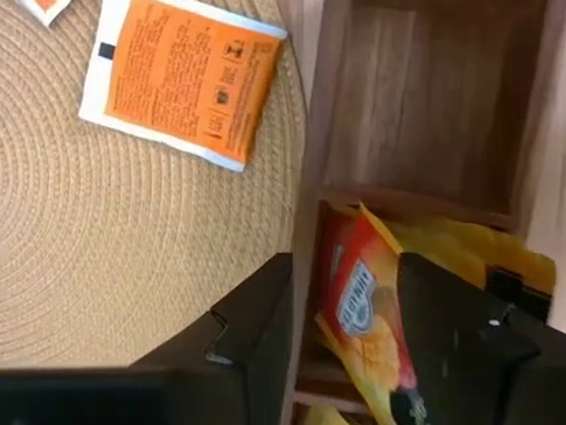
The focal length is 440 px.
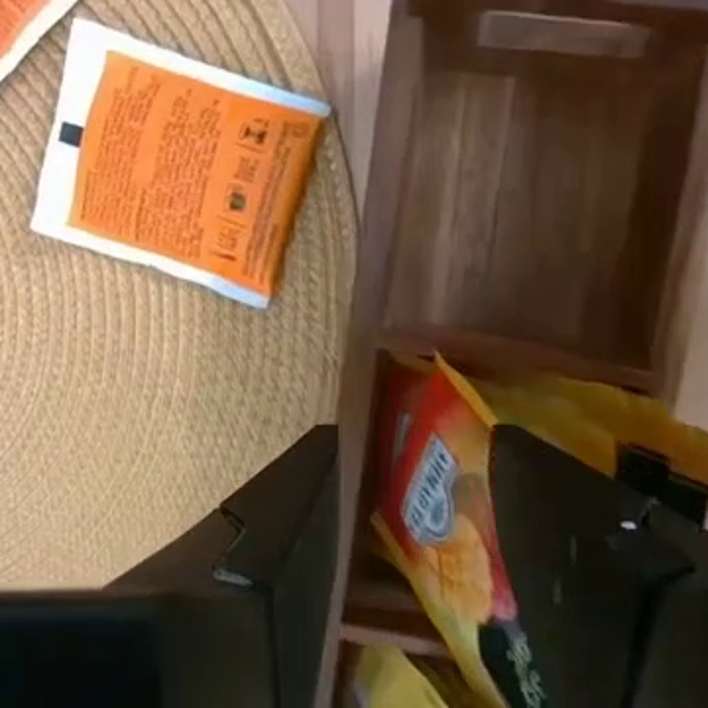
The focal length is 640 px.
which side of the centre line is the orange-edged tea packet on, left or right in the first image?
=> left
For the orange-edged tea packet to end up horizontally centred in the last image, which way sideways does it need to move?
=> right
